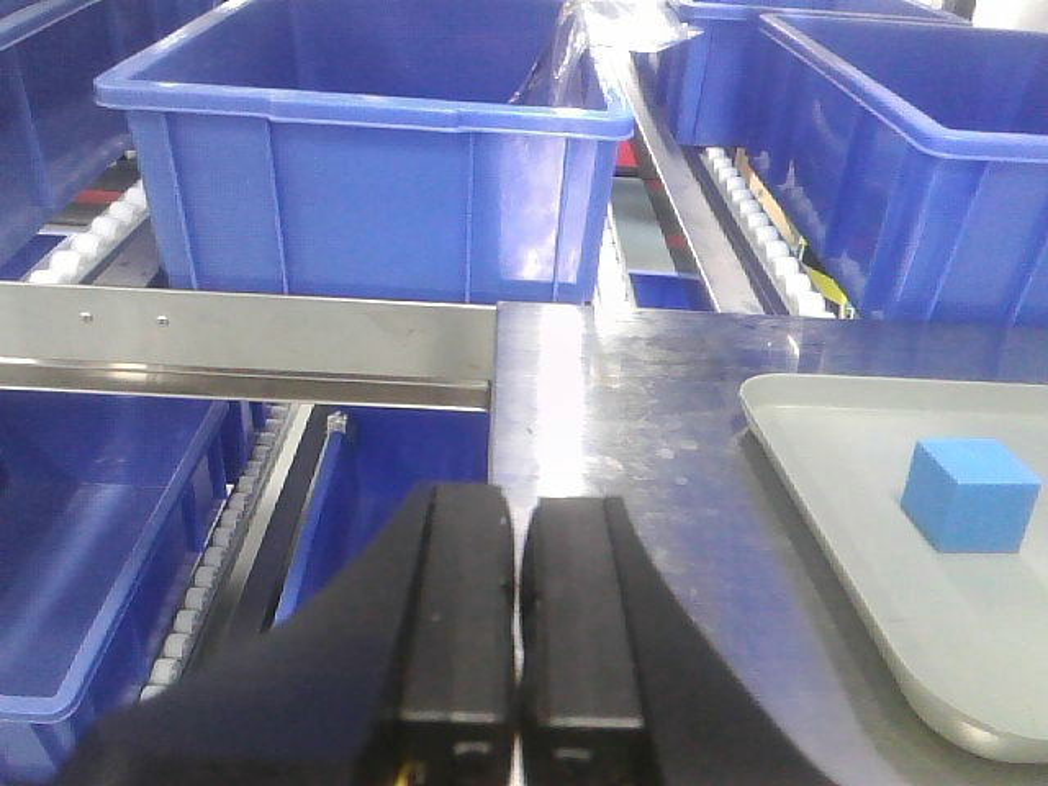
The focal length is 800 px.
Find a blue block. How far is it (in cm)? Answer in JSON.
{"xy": [968, 492], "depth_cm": 32.4}
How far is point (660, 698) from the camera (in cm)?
7.5
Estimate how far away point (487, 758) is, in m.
0.075
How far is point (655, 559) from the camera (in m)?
0.333
